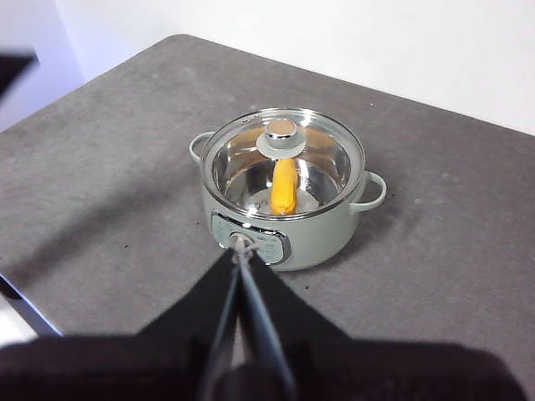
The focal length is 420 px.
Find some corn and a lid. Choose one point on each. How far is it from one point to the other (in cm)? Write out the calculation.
Corn: pixel (283, 187), depth ~ 62.6 cm
Lid: pixel (282, 153), depth ~ 57.5 cm
Difference across the image ~ 4.9 cm
Depth difference = 62.6 - 57.5 = 5.1 cm
Total distance = sqrt(difference across the image**2 + depth difference**2) = sqrt(4.9**2 + 5.1**2) = 7.1 cm
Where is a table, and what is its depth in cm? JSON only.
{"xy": [98, 187], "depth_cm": 78.5}
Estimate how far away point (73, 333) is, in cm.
58.7
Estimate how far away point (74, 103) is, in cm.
98.5
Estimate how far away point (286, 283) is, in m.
0.622
